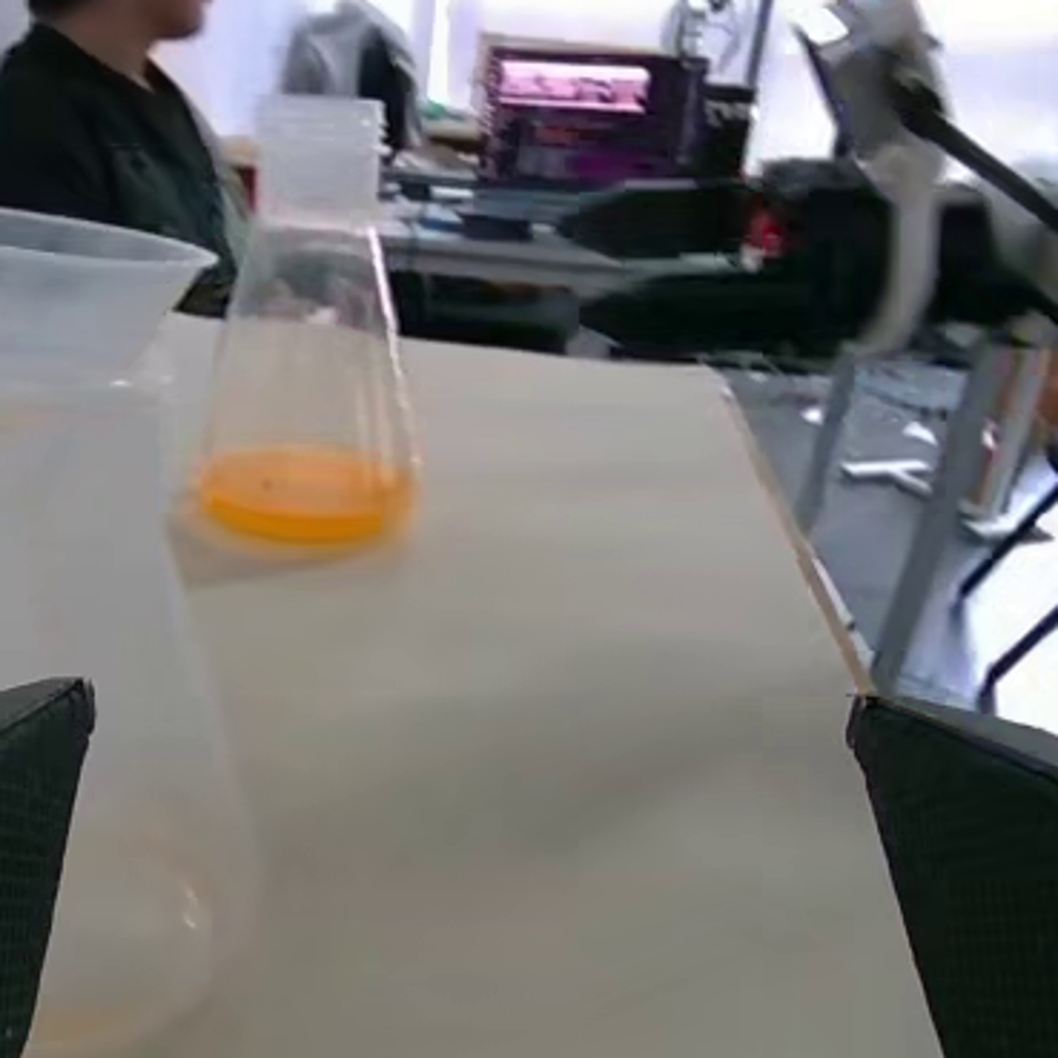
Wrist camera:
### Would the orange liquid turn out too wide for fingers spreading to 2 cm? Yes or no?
Yes.

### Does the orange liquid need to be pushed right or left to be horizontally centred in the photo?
right

